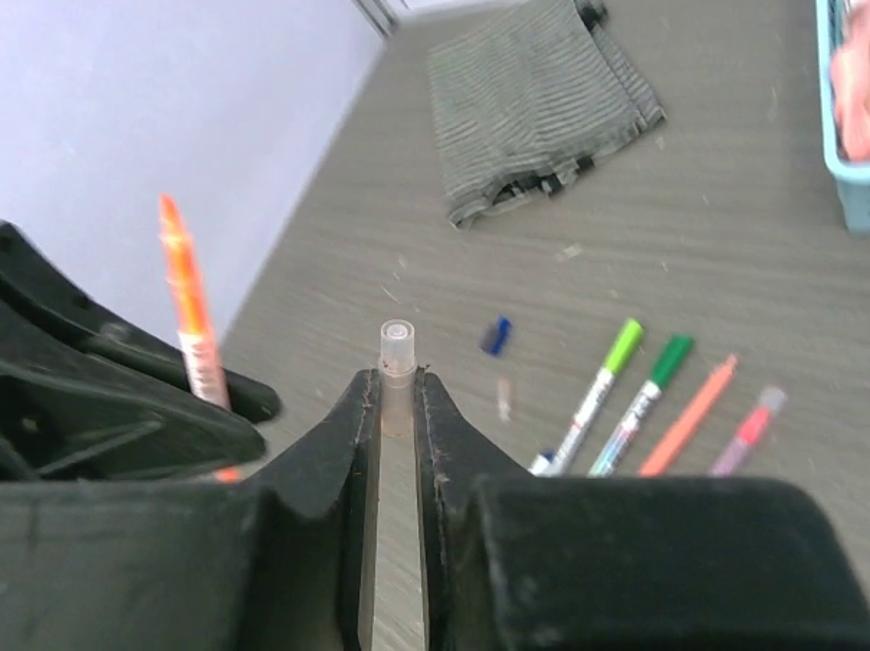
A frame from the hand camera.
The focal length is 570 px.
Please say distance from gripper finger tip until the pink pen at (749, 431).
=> 30.0cm.
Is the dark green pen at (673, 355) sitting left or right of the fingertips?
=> Right.
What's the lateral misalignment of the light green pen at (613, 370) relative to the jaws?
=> Right by 15.7cm.
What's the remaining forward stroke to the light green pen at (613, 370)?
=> 15.1cm.
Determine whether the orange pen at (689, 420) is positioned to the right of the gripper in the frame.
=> Yes.
